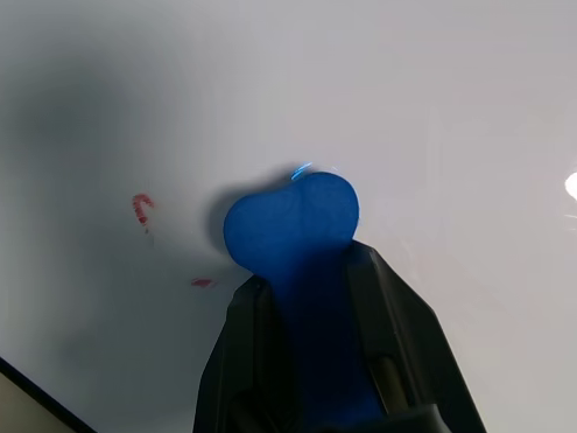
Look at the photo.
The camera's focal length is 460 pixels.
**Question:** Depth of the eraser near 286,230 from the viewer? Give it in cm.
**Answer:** about 12.3 cm

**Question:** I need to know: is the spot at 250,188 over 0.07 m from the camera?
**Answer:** yes

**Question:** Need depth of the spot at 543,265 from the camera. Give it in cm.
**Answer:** about 15.2 cm

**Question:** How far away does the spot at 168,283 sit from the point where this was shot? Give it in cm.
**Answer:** about 17.1 cm

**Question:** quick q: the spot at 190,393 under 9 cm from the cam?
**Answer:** no

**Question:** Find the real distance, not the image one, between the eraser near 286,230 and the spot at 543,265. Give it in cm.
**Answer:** about 9.3 cm

